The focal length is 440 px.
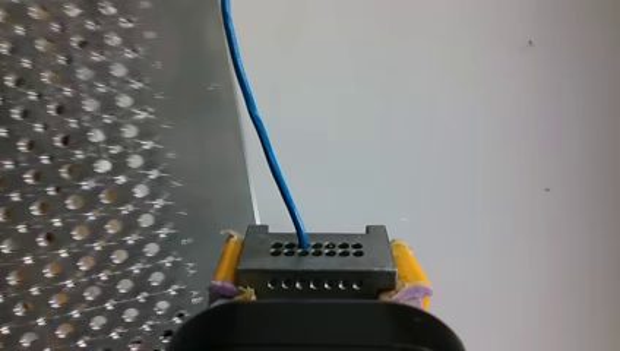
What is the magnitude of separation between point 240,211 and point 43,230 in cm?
12.3

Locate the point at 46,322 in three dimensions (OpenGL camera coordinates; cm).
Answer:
(-16.8, -8.5, -27.9)

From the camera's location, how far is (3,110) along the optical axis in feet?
0.88

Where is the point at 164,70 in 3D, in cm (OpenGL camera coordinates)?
(-9.8, 7.8, -29.5)

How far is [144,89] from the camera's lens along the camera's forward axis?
0.956ft

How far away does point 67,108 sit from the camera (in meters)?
0.28

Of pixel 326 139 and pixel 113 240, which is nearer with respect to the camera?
pixel 113 240

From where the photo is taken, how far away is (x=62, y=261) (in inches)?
11.04

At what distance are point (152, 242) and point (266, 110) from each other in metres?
0.12

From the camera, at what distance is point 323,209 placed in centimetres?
33.3

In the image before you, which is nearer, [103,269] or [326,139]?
[103,269]

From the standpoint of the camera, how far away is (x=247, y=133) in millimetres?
313

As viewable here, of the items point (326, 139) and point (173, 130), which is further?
point (326, 139)

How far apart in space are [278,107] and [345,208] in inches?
3.60

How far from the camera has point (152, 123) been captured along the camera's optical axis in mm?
294

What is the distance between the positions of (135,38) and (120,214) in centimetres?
11.5

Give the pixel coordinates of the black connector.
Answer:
(318, 263)

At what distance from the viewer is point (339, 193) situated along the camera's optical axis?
1.100ft
